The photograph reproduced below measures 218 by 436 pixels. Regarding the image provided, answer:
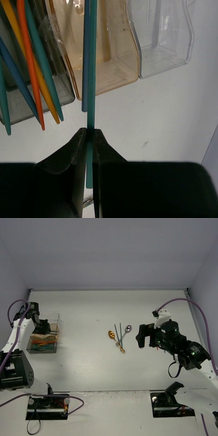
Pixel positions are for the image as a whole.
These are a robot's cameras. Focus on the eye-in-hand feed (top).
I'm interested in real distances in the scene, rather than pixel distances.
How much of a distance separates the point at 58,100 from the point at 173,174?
16.6 cm

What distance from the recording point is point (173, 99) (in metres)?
0.383

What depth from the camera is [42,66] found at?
0.171 meters

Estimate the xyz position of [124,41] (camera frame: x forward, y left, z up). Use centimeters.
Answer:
(20.9, -1.8, 7.9)

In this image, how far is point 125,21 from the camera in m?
0.195

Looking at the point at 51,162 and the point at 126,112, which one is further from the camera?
the point at 126,112

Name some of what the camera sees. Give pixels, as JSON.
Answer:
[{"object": "bluer stick", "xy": [86, 54]}, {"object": "teal chopstick", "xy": [92, 68]}]

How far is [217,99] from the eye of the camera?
0.462 m

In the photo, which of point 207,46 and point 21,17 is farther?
point 207,46

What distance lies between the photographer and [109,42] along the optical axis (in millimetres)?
245

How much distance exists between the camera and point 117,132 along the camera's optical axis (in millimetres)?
360

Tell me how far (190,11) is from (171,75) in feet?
0.347

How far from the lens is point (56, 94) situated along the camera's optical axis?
18.2 centimetres

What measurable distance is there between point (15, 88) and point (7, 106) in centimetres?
6.1

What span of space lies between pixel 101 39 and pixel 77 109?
113mm

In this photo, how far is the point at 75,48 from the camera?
229 millimetres

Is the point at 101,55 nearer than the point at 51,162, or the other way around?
the point at 51,162

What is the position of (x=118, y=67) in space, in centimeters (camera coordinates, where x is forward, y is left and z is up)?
(24.4, -1.3, 5.6)
